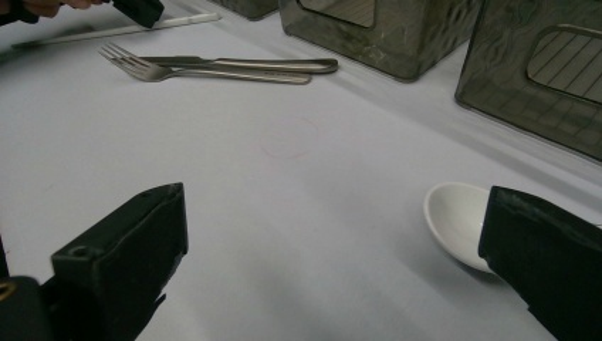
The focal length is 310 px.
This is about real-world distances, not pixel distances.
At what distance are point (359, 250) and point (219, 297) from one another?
2.71 inches

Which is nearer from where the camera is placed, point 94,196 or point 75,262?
point 75,262

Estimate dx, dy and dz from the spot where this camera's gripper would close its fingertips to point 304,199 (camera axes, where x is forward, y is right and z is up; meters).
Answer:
(0.058, -0.007, -0.010)

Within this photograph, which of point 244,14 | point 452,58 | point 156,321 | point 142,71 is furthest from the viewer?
point 244,14

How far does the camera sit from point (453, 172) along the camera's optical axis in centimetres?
16.9

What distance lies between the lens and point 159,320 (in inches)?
5.44

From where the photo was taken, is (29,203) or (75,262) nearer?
(75,262)

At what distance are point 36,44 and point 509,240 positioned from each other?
1.625 feet

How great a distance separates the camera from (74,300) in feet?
0.17

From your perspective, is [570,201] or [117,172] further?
[117,172]

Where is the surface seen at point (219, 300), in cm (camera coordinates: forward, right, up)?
(14.1, -3.7, -6.0)

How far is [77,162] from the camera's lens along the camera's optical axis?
218mm

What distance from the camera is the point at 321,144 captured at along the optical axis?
19.7cm

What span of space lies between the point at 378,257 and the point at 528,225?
3.06 inches

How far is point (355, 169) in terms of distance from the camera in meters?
0.18

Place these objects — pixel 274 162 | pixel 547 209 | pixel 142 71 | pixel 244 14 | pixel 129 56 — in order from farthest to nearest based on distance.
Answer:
pixel 244 14 > pixel 129 56 > pixel 142 71 > pixel 274 162 > pixel 547 209

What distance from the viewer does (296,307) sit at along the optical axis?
13.4 cm

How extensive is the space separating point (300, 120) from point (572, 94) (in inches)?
5.89

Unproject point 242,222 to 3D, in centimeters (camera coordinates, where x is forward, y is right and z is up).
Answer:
(16.6, -3.1, -2.8)

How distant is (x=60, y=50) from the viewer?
1.138 ft

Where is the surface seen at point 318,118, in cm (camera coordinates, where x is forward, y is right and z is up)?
(21.3, 1.3, 3.6)

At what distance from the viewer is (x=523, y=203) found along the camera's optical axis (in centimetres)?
7.5

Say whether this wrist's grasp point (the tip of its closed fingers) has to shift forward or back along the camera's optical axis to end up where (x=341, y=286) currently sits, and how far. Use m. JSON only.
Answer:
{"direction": "forward", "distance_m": 0.025}

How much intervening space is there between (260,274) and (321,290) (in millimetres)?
30

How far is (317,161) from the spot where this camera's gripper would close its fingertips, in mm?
76

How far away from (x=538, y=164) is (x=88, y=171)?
27.7 centimetres

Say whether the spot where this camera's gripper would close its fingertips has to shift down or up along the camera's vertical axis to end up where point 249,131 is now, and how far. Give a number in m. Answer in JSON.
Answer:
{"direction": "up", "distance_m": 0.033}
